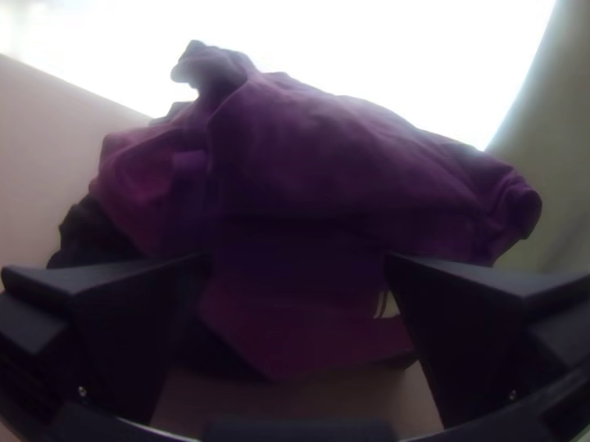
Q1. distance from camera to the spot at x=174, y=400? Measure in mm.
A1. 144mm or so.

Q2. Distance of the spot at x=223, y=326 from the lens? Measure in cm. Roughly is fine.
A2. 15cm, roughly.

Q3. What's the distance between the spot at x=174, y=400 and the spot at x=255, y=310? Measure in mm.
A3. Around 90mm, point to point.

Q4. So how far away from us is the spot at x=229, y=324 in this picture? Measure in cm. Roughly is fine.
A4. The depth is 15cm.

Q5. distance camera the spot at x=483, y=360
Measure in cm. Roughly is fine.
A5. About 5cm from the camera.

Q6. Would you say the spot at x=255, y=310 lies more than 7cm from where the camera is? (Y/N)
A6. Y

